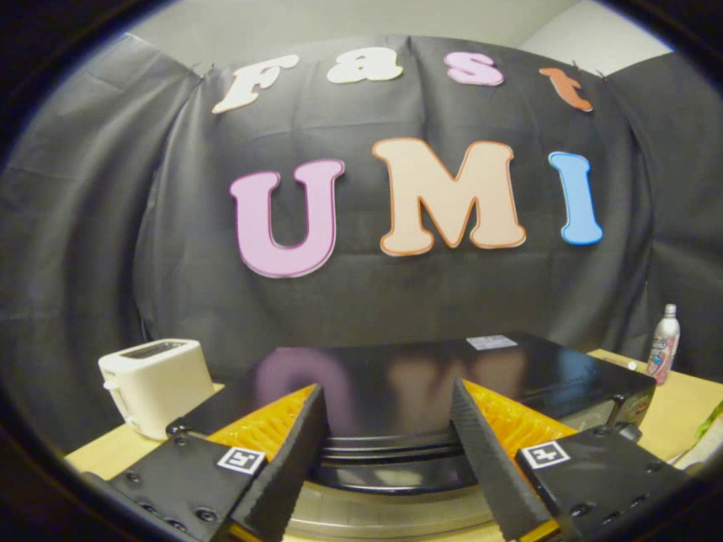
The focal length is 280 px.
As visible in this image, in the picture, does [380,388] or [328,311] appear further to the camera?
[328,311]

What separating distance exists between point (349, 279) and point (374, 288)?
0.061 metres

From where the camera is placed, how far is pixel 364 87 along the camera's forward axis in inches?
24.60

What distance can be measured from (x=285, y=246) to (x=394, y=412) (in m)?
0.543

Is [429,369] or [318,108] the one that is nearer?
[429,369]

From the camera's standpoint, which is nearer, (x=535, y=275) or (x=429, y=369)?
(x=429, y=369)

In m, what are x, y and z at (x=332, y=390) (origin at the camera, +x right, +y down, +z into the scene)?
(-0.026, 0.108, 0.198)

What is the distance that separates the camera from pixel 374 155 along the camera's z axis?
0.616m

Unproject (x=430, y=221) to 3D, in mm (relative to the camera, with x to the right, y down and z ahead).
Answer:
(156, -131, 611)

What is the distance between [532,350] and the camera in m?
0.238

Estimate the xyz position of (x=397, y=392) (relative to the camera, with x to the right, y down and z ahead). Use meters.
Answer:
(0.025, 0.105, 0.188)

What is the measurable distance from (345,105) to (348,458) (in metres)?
0.815

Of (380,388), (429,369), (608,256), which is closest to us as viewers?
(380,388)

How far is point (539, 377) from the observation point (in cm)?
17.2

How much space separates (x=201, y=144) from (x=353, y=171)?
0.515m

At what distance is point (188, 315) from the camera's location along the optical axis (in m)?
0.643

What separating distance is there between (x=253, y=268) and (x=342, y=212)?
10.22 inches

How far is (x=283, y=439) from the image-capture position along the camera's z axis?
0.087m

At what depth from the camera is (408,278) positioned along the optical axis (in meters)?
0.613

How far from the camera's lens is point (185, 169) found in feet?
2.153

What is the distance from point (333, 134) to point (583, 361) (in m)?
0.724

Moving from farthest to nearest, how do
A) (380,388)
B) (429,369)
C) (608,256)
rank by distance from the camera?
(608,256) → (429,369) → (380,388)

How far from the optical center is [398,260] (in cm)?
61.4
